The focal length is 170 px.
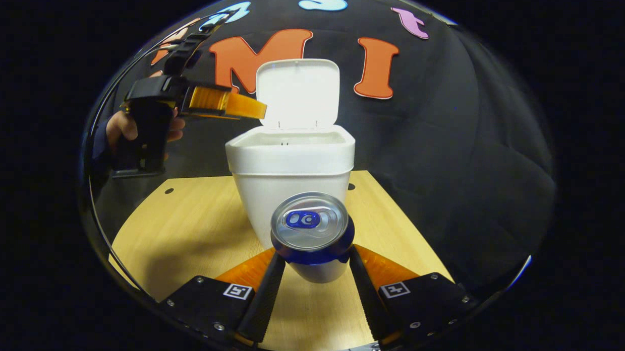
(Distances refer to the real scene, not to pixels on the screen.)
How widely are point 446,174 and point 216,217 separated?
81.5 centimetres

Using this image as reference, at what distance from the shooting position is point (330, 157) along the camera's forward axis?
7.71 inches

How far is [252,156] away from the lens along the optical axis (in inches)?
7.69

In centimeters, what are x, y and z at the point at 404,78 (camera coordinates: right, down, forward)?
(32.4, -39.7, 41.0)

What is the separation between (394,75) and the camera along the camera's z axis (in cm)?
40.7

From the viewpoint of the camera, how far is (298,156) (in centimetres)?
19.5

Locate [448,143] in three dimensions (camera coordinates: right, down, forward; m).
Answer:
(0.490, -0.137, 0.425)

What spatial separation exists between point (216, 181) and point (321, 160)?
61.7 cm

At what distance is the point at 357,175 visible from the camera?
657 mm

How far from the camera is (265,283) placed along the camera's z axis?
0.249ft

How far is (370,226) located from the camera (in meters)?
0.392

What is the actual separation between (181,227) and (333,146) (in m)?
0.520

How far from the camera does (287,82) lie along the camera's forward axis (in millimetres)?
296

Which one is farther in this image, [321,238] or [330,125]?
[330,125]

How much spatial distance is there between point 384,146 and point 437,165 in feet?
0.786

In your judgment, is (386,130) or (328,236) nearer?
(328,236)

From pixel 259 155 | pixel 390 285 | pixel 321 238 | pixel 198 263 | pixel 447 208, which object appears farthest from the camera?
pixel 447 208

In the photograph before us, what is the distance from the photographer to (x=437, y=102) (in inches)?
15.96

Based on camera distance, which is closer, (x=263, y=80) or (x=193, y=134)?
(x=263, y=80)

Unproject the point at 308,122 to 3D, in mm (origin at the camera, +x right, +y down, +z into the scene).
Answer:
(-9, -136, 347)

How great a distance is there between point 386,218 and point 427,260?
0.615 ft

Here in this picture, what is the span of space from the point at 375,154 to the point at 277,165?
0.547 meters

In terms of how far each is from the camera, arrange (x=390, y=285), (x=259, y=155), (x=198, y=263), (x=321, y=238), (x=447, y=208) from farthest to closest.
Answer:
(x=447, y=208)
(x=198, y=263)
(x=259, y=155)
(x=321, y=238)
(x=390, y=285)
